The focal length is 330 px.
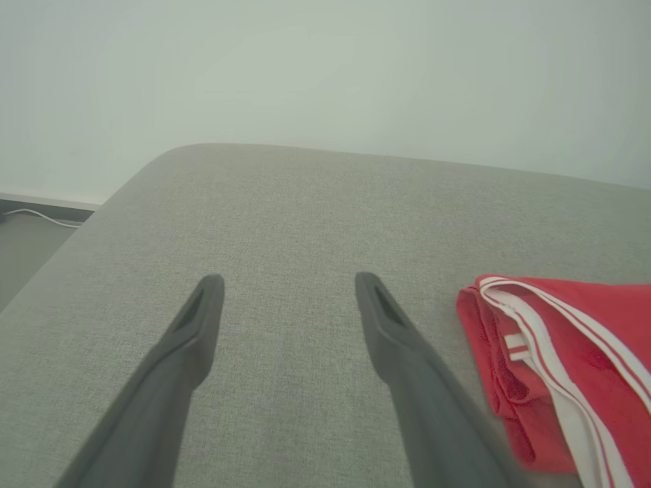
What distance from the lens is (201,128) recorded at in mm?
717

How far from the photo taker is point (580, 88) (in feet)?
1.976

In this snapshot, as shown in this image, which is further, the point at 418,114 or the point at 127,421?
the point at 418,114

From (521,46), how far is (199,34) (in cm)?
55.9

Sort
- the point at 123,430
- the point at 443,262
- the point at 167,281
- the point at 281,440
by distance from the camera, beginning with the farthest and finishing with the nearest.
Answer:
the point at 443,262, the point at 167,281, the point at 281,440, the point at 123,430

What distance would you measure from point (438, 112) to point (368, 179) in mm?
317

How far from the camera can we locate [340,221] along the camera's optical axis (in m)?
0.352

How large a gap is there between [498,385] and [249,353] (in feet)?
0.550

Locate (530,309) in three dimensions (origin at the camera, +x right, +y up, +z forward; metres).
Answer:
(0.129, -0.042, 0.216)

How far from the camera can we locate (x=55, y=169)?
0.835 metres

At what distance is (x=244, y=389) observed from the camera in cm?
21.1

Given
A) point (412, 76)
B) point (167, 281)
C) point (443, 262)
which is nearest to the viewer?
point (167, 281)

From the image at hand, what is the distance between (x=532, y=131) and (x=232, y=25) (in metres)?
0.587

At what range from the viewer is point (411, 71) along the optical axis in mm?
609

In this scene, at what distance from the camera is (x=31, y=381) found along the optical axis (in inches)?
8.01

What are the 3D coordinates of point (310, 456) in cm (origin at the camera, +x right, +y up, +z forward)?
(-0.9, -12.7, 19.0)

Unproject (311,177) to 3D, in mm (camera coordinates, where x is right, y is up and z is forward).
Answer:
(-17, 83, 422)

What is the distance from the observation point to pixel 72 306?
251 millimetres

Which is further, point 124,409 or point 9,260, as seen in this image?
point 9,260

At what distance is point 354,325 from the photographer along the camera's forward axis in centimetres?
25.3

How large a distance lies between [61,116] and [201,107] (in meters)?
0.368

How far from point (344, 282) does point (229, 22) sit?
55.6 centimetres

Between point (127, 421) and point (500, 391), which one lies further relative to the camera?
point (500, 391)
